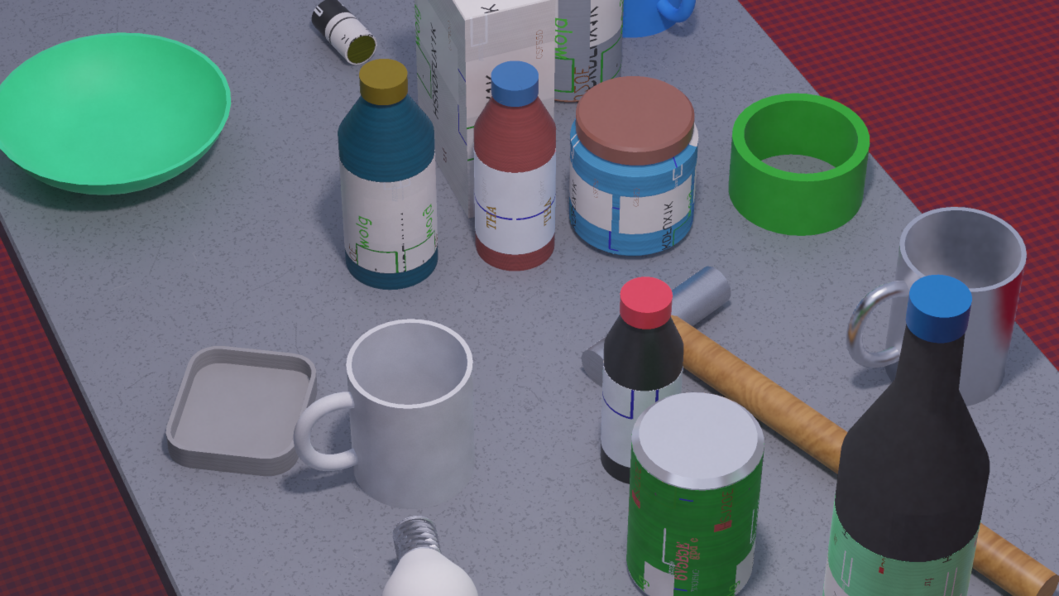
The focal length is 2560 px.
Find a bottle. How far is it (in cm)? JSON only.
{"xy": [912, 466], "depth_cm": 127.1}
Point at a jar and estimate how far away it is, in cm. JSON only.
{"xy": [633, 165], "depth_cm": 163.7}
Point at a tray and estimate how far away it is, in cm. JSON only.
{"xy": [240, 410], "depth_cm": 158.4}
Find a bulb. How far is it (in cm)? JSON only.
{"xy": [424, 564], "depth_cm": 142.8}
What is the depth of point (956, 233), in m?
1.590
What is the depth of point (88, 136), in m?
1.774
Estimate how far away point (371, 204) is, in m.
1.619
